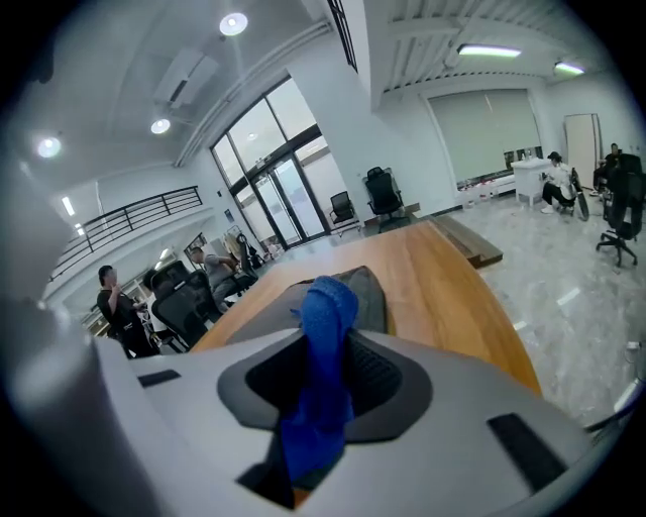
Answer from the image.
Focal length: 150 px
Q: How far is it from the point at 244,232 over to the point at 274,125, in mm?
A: 3375
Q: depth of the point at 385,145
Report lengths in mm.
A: 2687
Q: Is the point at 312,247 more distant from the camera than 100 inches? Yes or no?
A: Yes.
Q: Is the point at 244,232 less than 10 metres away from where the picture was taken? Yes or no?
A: Yes.
